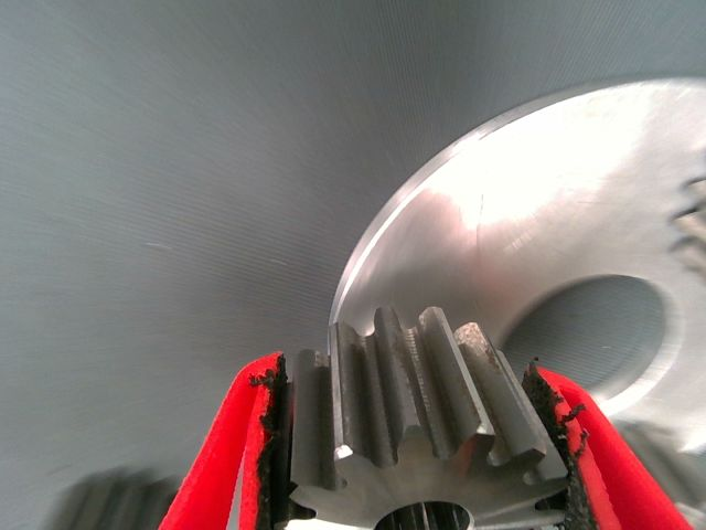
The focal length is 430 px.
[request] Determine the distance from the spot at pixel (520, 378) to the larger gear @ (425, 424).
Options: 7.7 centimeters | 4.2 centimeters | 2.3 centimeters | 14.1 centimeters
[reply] 7.7 centimeters
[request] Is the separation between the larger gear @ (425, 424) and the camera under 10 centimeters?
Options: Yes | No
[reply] Yes
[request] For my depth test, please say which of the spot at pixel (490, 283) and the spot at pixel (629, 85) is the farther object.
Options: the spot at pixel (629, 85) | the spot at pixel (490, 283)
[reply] the spot at pixel (490, 283)
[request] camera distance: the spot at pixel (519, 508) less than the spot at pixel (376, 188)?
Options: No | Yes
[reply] Yes
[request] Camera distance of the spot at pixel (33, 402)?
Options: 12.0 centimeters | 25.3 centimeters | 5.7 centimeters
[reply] 12.0 centimeters
